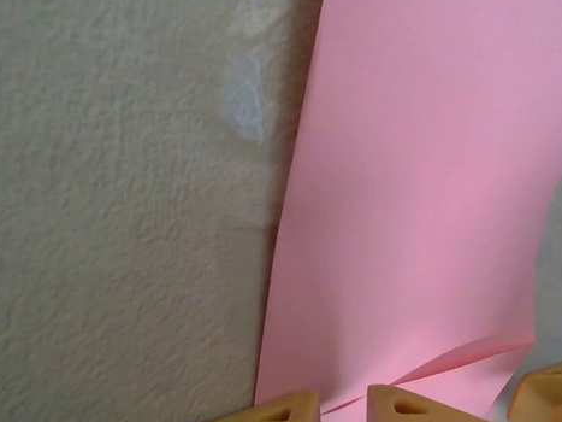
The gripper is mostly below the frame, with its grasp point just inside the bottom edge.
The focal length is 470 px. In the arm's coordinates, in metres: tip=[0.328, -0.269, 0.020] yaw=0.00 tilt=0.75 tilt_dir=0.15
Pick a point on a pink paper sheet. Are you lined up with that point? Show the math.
Pink paper sheet: at (463, 63)
Spot straight below the gripper: (327, 399)
Gap right in the image ≈ 0.035 m
Gap up in the image ≈ 0.065 m
Image right, in the arm's axes = (cos(yaw), sin(yaw)) = (cos(0.00), sin(0.00)) = (1.000, 0.000)
Image up, in the arm's axes = (-sin(yaw), cos(yaw)) = (0.000, 1.000)
Move = gap right × image right + gap up × image up = 0.035 × (1.000, 0.000) + 0.065 × (0.000, 1.000) = (0.035, 0.065) m
New position = tip + move = (0.328, -0.269) + (0.035, 0.065) = (0.363, -0.204) m
Distance to move = √(0.035² + 0.065²) = 0.074 m
Lined up (within 0.02 m)? 0.074 ≥ 0.02, so no
